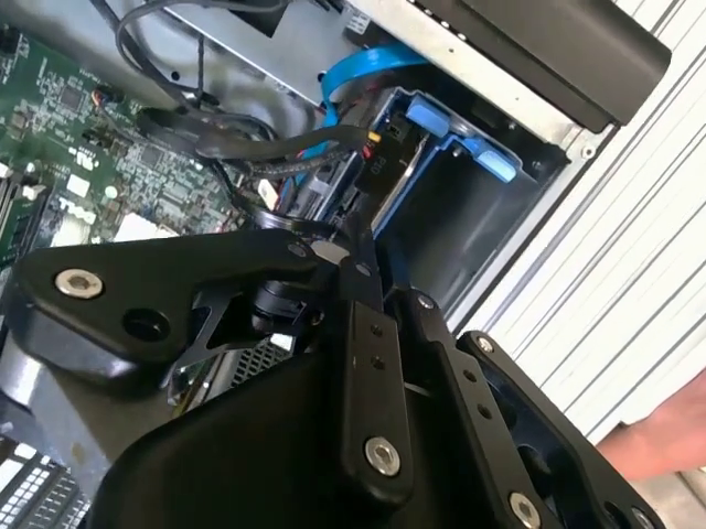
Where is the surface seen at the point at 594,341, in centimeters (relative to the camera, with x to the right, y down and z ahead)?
(21.1, 6.8, 37.7)

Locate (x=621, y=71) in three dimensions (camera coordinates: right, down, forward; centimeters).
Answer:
(9.1, -6.5, 14.6)

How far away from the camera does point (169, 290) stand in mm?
81

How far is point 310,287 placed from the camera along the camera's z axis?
0.11 metres

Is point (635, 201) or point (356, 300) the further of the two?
point (635, 201)

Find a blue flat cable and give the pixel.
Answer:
[365, 67]

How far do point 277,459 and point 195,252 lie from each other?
1.88 inches

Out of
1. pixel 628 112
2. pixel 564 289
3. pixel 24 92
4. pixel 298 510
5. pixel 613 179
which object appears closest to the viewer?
pixel 298 510

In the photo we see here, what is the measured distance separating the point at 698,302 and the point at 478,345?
1.173ft

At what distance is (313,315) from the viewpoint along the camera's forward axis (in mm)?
116

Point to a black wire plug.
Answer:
(372, 169)

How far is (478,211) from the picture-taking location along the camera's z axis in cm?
21.9

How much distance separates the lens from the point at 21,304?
0.215ft

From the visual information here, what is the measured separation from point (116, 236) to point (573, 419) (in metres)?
0.43

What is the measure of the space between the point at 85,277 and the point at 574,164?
0.516 ft

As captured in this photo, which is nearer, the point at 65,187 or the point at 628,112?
the point at 628,112

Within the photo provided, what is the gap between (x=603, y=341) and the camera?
37.7 centimetres

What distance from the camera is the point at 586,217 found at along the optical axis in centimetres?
33.7

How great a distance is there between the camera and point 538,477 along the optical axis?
0.09 meters
